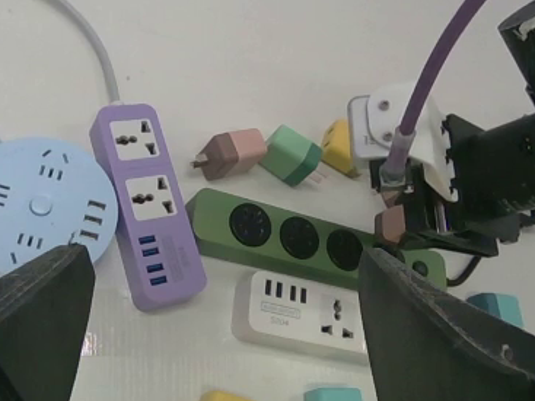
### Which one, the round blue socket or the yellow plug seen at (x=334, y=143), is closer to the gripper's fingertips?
round blue socket

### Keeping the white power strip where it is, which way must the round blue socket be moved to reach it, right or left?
right

